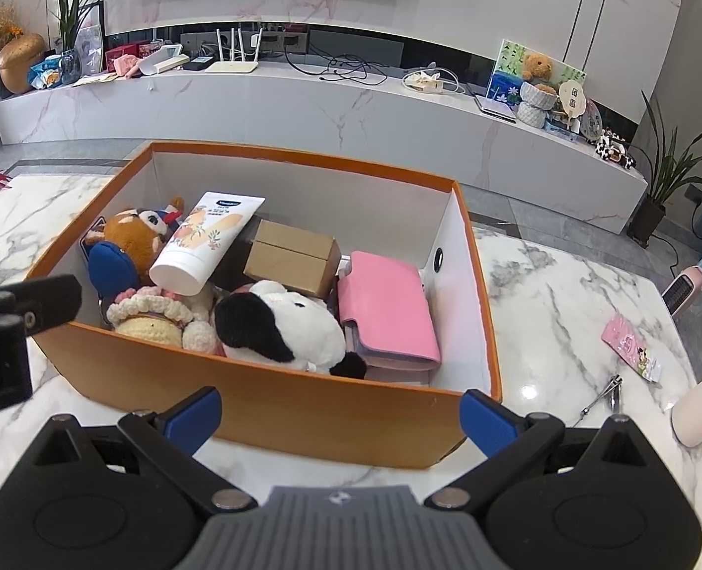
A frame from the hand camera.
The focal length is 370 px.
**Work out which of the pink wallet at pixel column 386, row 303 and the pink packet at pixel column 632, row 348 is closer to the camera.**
the pink wallet

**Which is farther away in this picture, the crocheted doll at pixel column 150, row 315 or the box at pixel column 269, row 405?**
the crocheted doll

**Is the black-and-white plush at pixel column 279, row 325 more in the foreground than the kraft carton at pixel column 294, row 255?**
yes

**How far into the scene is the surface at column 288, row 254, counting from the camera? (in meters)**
0.262 meters

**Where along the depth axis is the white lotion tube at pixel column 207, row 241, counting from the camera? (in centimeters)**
24.6 centimeters

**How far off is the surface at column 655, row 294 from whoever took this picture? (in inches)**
17.9 inches

